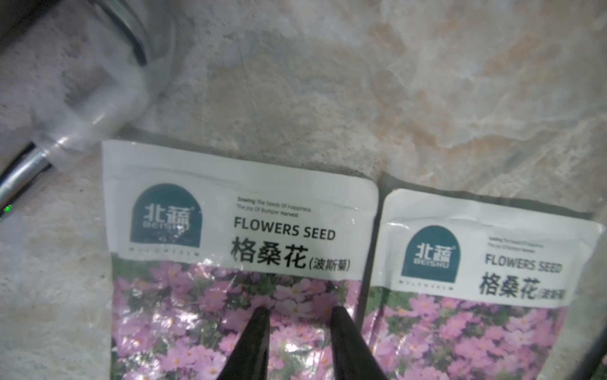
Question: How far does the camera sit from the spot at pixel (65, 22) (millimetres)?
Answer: About 75 mm.

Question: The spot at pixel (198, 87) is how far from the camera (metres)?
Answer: About 0.085 m.

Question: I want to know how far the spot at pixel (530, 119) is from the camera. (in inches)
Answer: About 3.7 in.

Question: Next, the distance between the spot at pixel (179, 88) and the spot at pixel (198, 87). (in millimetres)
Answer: About 7 mm.

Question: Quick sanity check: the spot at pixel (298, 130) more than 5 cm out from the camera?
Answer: Yep.

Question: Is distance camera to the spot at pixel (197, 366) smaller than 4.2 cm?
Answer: Nope.

